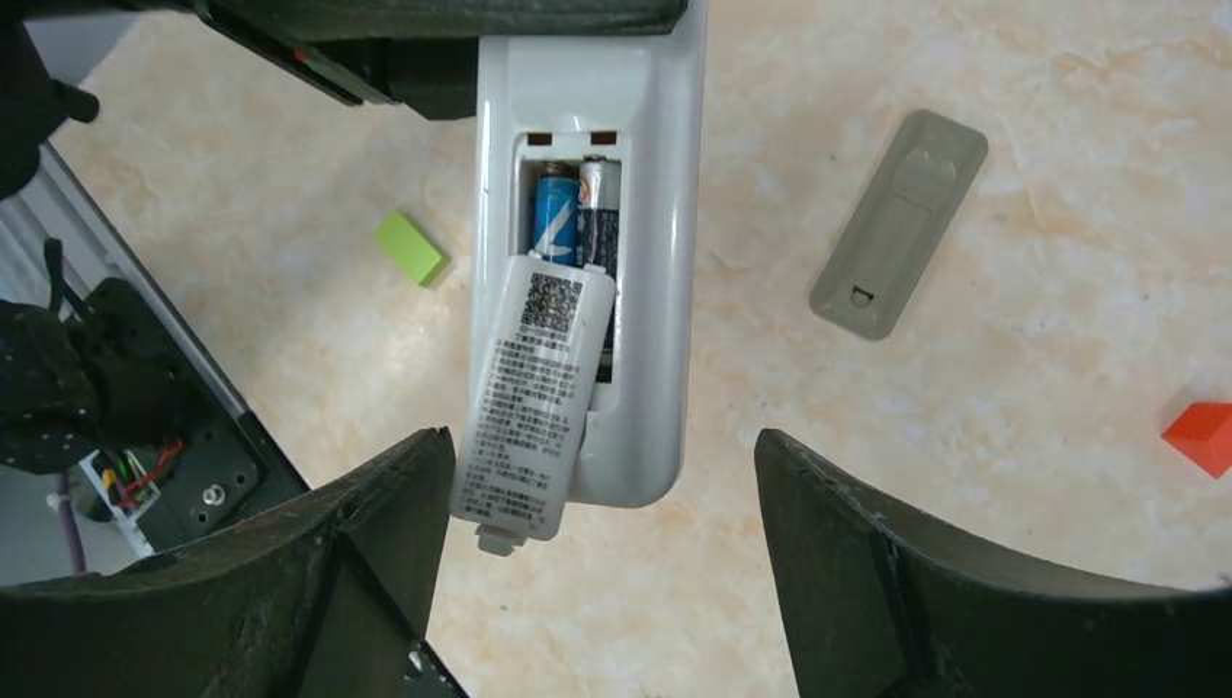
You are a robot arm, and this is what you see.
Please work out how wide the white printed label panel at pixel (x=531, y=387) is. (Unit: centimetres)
2.3 cm
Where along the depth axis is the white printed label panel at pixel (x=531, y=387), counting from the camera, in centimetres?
12.8 cm
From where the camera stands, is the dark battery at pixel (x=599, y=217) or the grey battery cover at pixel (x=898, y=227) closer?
The dark battery
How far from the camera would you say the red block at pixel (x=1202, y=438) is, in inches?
12.4 in
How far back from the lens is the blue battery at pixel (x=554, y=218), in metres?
0.131 m
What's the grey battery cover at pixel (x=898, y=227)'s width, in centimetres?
4.9 cm
